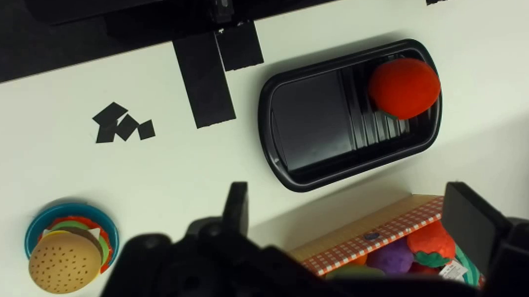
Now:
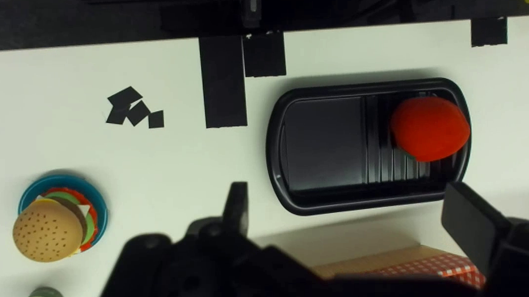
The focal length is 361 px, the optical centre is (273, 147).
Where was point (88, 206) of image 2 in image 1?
[98, 229]
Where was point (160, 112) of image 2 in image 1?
[149, 122]
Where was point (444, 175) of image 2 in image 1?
[423, 128]
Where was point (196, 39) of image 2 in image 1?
[170, 43]
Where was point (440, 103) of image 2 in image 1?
[410, 63]
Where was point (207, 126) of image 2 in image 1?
[198, 126]
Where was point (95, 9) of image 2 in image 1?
[33, 26]
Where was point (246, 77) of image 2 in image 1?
[226, 72]
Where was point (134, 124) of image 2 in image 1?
[124, 139]
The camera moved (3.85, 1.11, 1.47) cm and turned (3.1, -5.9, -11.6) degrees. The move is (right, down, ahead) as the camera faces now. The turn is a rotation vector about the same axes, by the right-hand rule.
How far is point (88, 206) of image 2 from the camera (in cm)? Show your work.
In image 1: (98, 229)
Lens distortion: small
Without the rotation = (98, 229) rotated by (-3.1, 5.9, 11.6) degrees = (126, 213)
Parallax in x = 126 − 88 = 38 px
Pixels from centre = 126 − 273 = -147 px
Depth = (focal length × move right − pixels from centre × move ahead) ÷ parallax = (361 × 3.85 − (-147) × 1.47) ÷ 38 = (1389.85 − (-216.09)) ÷ 38 = 1605.94 ÷ 38 = 42.3 cm
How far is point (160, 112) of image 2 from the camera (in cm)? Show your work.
In image 1: (149, 122)
Lens distortion: small
Without the rotation = (149, 122) rotated by (-3.1, 5.9, 11.6) degrees = (195, 122)
Parallax in x = 195 − 160 = 35 px
Pixels from centre = 195 − 273 = -78 px
Depth = (focal length × move right − pixels from centre × move ahead) ÷ parallax = (361 × 3.85 − (-78) × 1.47) ÷ 35 = (1389.85 − (-114.66)) ÷ 35 = 1504.51 ÷ 35 = 43.0 cm
